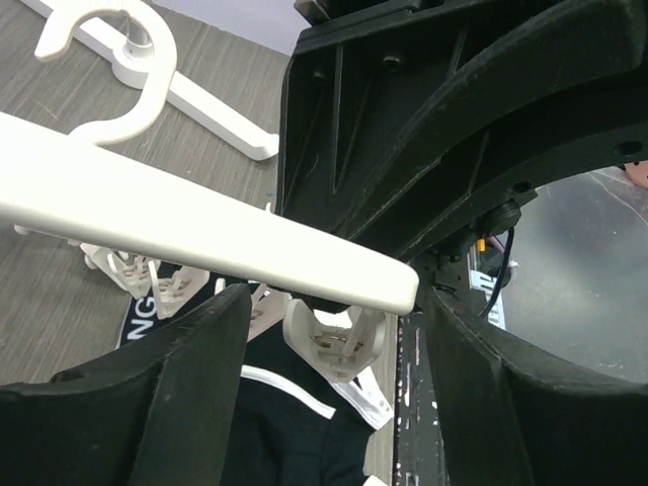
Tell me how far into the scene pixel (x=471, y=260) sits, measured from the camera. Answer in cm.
Pixel (x=471, y=260) sits about 51.3 cm away.
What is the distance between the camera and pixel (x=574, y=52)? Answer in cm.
About 9.2 cm from the camera.
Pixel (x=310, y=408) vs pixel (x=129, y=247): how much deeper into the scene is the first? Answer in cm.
29.1 cm, approximately.
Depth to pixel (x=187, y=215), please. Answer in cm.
Maybe 6.5 cm.
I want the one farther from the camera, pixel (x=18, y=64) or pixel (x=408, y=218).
My answer is pixel (x=18, y=64).
